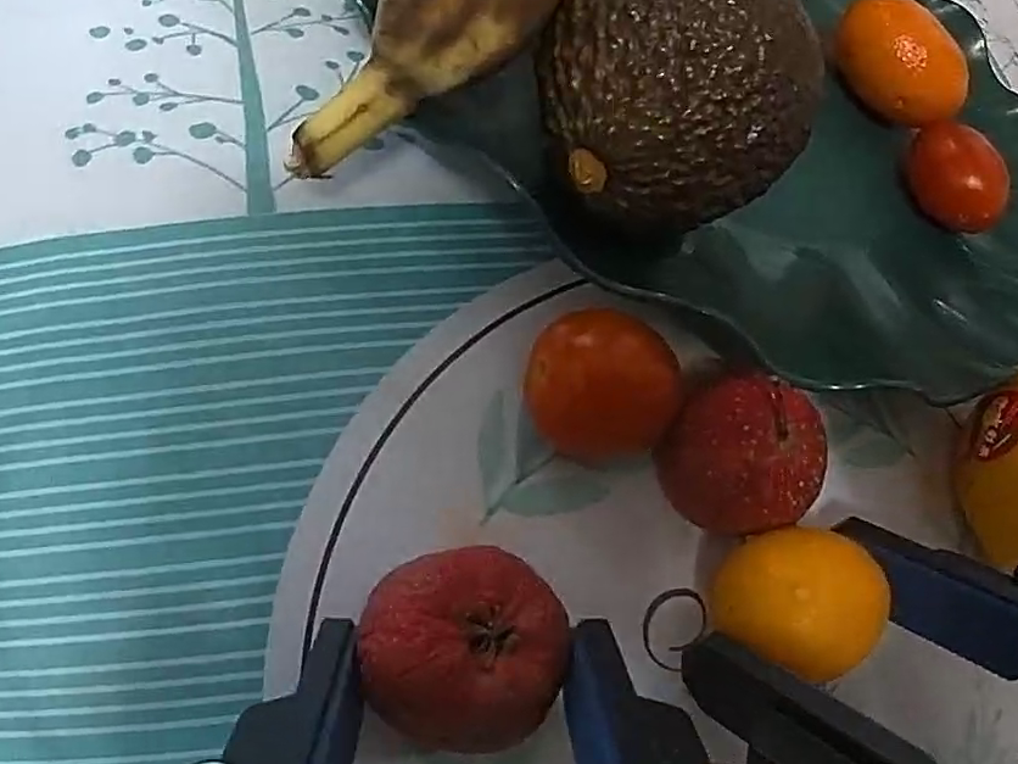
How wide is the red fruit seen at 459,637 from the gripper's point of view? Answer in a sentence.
It's about 32 mm across.
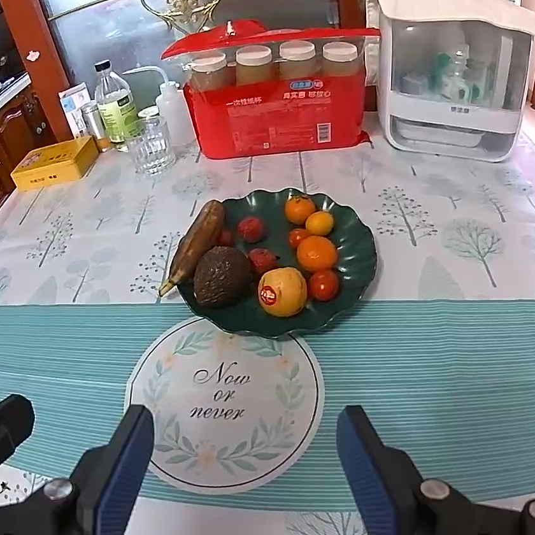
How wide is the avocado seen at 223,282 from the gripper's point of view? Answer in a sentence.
It's about 62 mm across.
